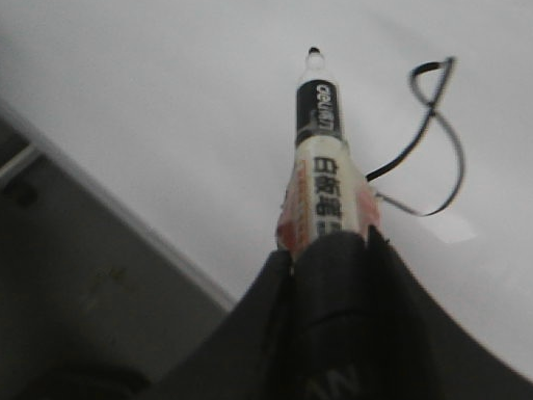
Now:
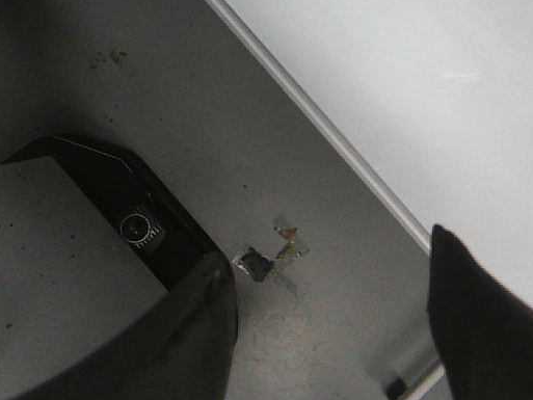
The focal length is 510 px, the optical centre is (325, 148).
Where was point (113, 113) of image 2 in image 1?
[115, 333]
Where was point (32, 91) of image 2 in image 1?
[32, 325]
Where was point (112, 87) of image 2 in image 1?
[112, 305]
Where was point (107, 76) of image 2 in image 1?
[107, 294]
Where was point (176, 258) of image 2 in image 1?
out of view
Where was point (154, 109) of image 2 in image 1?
[156, 321]
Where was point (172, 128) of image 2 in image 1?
[177, 338]
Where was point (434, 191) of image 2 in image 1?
out of view
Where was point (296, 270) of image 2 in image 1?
out of view
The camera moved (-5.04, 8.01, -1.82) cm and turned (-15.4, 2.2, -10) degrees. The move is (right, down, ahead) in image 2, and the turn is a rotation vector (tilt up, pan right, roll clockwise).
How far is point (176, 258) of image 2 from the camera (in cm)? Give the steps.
Match in image 1: out of view, so can't triangulate
Depth: about 92.9 cm
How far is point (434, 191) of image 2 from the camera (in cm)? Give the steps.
Match in image 1: out of view, so can't triangulate
Depth: about 40.5 cm
